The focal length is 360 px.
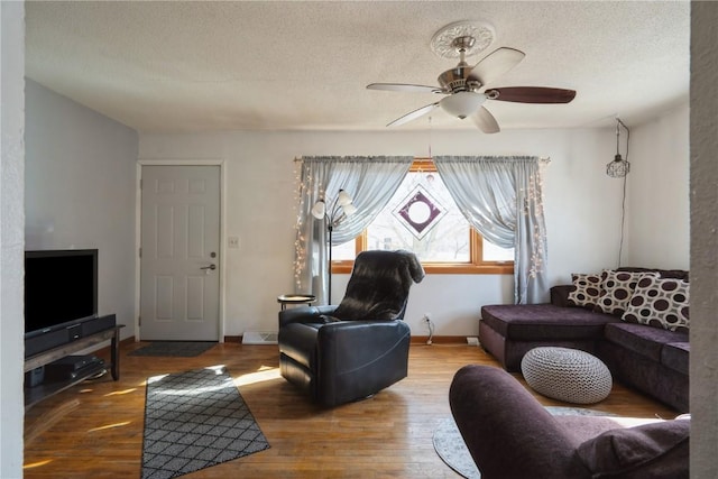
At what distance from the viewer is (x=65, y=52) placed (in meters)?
2.31

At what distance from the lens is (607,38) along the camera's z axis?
7.09 feet

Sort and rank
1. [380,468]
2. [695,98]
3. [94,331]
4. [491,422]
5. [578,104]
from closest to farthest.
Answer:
[695,98] → [491,422] → [380,468] → [94,331] → [578,104]

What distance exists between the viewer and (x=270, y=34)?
83.4 inches

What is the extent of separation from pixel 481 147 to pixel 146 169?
372 centimetres

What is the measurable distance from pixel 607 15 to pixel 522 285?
2557 millimetres

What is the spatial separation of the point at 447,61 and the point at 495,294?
250cm

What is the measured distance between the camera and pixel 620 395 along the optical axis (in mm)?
2613

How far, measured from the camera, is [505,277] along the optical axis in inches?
154

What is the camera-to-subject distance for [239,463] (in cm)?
181

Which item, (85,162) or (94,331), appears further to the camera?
(85,162)

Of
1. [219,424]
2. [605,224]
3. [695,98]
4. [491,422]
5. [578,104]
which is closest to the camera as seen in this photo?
[695,98]

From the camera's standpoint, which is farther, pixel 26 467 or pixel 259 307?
pixel 259 307

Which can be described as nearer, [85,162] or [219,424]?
[219,424]

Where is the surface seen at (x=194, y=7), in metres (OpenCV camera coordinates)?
(-0.86, -1.22, 1.89)

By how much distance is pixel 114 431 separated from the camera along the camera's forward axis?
83.0 inches

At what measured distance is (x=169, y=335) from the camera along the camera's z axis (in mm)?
3961

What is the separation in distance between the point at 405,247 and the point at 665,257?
247cm

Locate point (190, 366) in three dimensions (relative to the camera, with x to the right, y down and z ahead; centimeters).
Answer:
(-150, 113, 319)

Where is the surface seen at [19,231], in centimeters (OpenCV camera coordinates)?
(-47, -1, 50)

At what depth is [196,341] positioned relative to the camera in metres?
3.94

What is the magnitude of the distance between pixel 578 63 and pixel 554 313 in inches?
79.8

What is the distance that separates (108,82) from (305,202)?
194 cm
